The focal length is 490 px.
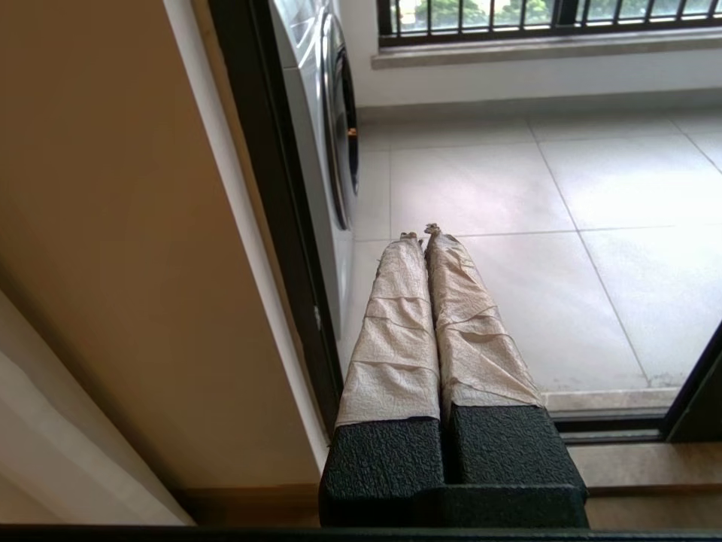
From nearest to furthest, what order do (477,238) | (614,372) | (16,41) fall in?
(16,41) → (614,372) → (477,238)

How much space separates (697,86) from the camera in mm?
2056

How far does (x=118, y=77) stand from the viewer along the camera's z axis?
42.7cm

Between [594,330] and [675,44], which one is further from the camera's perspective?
[675,44]

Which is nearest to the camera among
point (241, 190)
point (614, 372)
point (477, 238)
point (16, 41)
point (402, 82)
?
point (16, 41)

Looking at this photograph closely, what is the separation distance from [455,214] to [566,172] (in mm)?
505

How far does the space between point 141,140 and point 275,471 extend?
68.4 centimetres

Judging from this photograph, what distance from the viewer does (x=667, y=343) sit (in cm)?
120.0

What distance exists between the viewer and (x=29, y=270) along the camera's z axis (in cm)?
58.2

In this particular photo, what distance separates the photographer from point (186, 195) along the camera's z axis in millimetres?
506

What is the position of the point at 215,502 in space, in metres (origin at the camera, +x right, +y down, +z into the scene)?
(-0.299, 0.475, 1.003)

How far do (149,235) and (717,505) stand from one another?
3.598ft

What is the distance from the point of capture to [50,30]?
0.404m

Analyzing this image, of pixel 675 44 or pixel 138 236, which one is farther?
pixel 675 44

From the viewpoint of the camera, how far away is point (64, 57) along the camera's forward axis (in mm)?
417

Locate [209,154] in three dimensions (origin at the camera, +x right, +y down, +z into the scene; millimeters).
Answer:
(-145, -111, 472)

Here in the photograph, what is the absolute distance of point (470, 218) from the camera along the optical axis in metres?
1.684

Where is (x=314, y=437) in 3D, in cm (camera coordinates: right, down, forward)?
(-8.4, 30.0, 88.0)

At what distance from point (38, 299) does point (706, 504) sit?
1.179m

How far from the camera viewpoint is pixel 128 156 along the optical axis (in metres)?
0.477

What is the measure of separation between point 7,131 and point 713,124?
7.936 feet

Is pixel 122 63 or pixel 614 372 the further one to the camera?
pixel 614 372

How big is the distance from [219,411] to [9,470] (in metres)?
0.281
